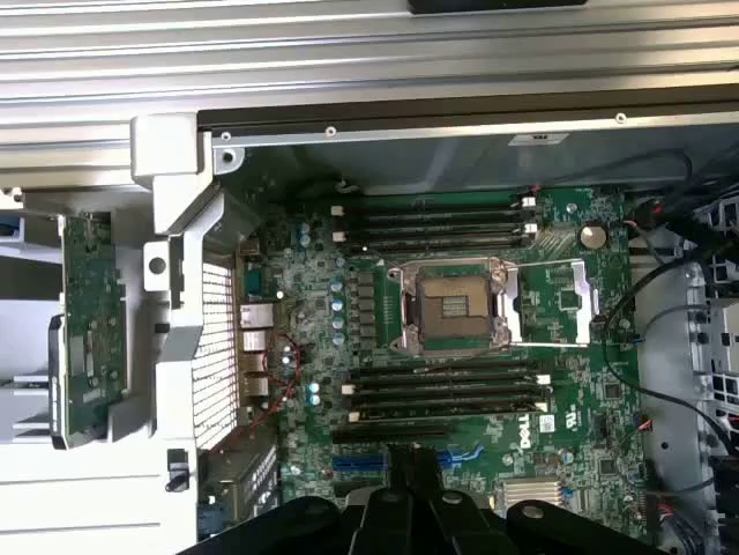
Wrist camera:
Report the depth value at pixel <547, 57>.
39.3 centimetres
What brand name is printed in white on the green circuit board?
The circuit board has the name DELL printed on it.
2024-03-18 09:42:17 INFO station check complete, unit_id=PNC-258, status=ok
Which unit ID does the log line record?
The log line records the unit ID PNC-258.
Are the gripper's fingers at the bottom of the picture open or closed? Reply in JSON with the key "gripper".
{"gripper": "closed"}
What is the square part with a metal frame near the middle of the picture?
It is a CPU socket on the motherboard.
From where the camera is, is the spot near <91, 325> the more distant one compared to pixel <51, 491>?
no
